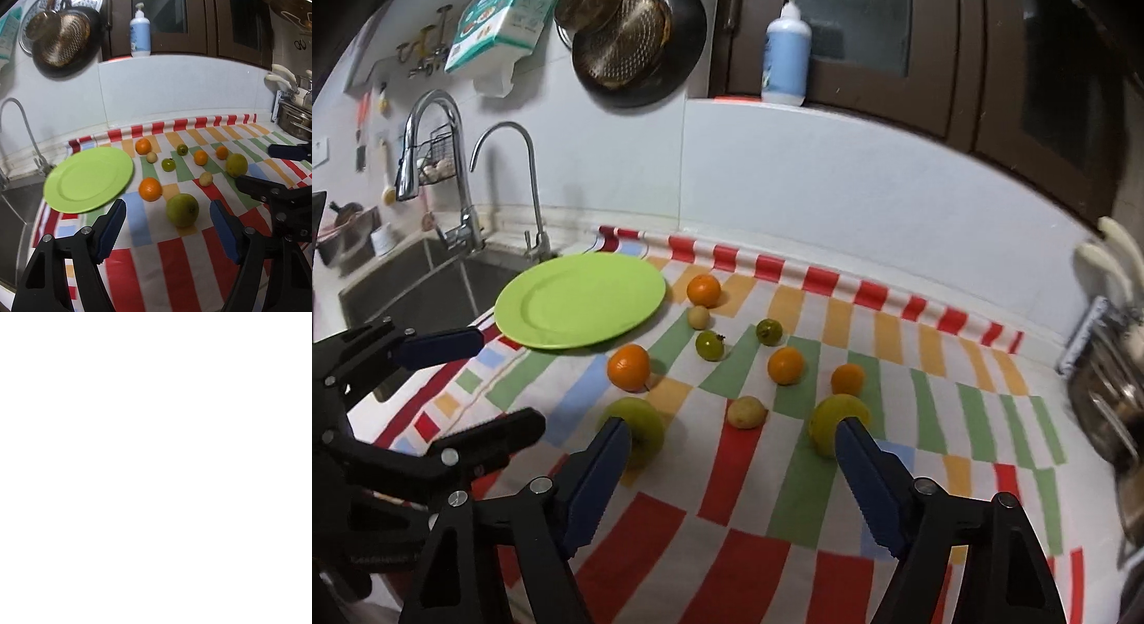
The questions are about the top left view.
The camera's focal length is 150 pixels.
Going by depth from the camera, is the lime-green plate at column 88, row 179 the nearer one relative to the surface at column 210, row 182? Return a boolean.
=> False
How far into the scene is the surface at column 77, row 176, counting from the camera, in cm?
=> 31.3
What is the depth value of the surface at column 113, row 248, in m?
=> 0.176
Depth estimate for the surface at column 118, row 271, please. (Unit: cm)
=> 14.7
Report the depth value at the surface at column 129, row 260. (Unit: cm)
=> 16.1
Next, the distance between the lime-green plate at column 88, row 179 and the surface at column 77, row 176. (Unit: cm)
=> 3.5
